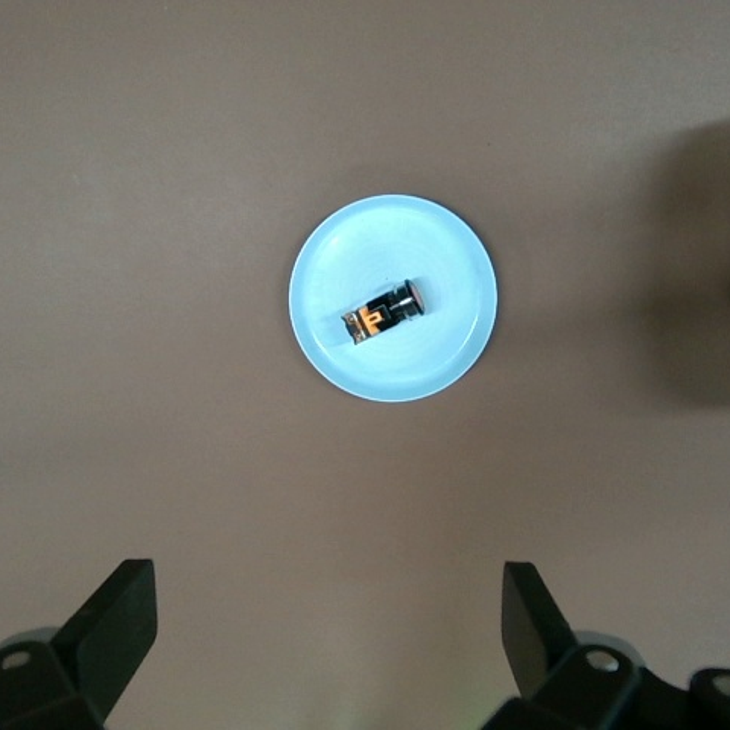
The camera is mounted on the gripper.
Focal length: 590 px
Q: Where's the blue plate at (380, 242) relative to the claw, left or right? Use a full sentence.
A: With respect to the fingers, the blue plate at (380, 242) is located on the right.
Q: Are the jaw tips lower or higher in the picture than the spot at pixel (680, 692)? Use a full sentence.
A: The jaw tips are higher in the picture.
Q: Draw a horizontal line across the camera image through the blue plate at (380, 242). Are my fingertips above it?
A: No.
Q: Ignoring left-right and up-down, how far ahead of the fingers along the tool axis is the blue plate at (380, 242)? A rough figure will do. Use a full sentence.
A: The blue plate at (380, 242) lies ahead of the gripper tips, along the gripper axis, by 38 cm.
